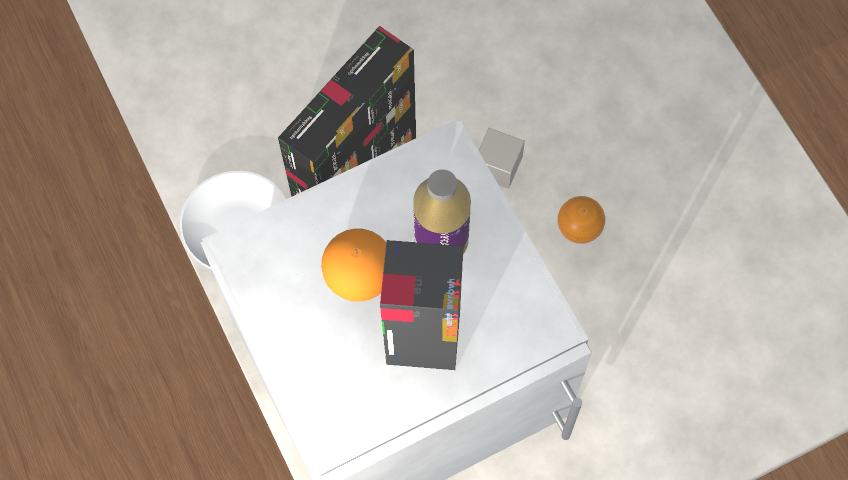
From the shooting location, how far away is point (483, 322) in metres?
1.577

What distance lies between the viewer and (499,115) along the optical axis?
1.973 meters

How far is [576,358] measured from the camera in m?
1.561

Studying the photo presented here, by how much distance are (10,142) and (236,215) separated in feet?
3.894

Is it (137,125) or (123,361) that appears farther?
(123,361)

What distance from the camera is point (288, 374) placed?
1557mm

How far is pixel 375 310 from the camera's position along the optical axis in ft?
5.193

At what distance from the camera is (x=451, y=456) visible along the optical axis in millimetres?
1683

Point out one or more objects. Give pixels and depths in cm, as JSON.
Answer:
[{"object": "box", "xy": [421, 304], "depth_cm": 137.2}]

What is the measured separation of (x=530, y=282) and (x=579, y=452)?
1.017 ft

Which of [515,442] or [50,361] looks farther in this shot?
[50,361]

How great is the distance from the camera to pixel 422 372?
5.107 ft

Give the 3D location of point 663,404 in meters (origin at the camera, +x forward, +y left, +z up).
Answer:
(1.822, -0.303, -0.208)

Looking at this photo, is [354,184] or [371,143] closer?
[354,184]

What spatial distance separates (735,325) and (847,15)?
139.2cm

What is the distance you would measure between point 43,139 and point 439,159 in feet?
4.966

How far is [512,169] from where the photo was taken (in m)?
1.887

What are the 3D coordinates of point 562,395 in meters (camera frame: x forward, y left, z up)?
(1.686, -0.162, -0.182)
